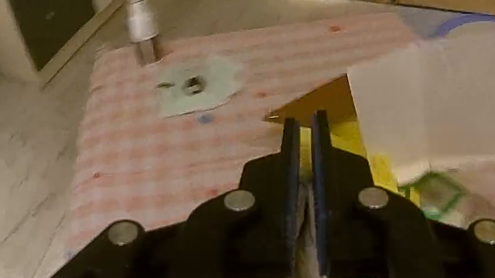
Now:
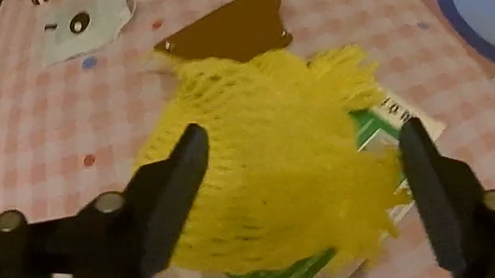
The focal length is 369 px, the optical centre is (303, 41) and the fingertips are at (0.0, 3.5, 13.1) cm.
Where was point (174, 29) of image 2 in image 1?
[282, 101]
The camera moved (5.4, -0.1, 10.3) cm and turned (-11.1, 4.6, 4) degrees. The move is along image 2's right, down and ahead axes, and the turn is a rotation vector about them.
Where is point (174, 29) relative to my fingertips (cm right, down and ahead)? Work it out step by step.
Match in image 1: (282, 101)
Lens distortion: small
With the camera's turn undone = (282, 101) rotated by (11.1, -4.6, -4) degrees = (254, 32)
Disparity in x = 254 - 174 = 80 px
Pixels from centre = 254 - 303 = -49 px
Depth = (focal length * move right - pixels from centre * move ahead) / disparity = (369 * 5.4 - (-49) * 10.3) / 80 = (1992.6 - (-504.7)) / 80 = 2497.3 / 80 = 31.2 cm
Right of the camera: about -11.4 cm
Down from the camera: about -1.0 cm
Offset = (right, down, depth) - fingertips = (-11.4, -1.0, 31.2) - (0.0, 3.5, 13.1) = (-11.4, -4.5, 18.1) cm
Between the fingers? no
